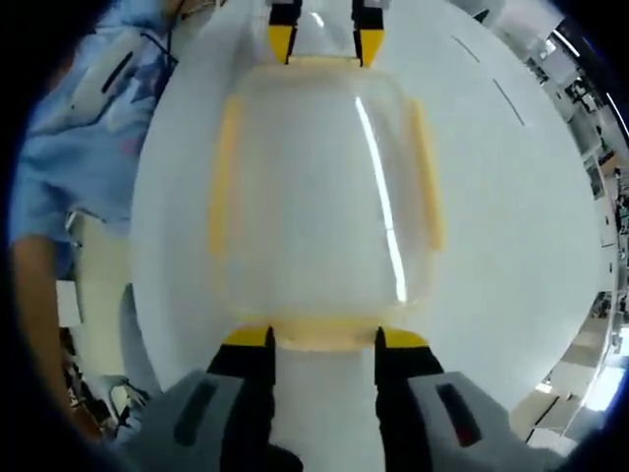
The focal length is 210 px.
<question>The surface at <428, 143> closer than 8 centimetres to the lens?</question>
<answer>Nope</answer>
<question>Depth reading at the surface at <204, 236>?</question>
<answer>Approx. 13.7 centimetres</answer>
<question>Is the surface at <358, 415> farther from the camera than the surface at <269, 109>, or is it the other way around?</question>
<answer>The surface at <269, 109></answer>
<question>How far away from the viewer does the surface at <307, 261> sit?</question>
<answer>Approx. 13.9 centimetres</answer>
<question>Estimate how far from the lens the surface at <389, 297> is.</question>
<answer>Approx. 13.8 centimetres</answer>
<question>What distance separates the surface at <280, 145> from the camera?</question>
<answer>Approx. 15.0 centimetres</answer>
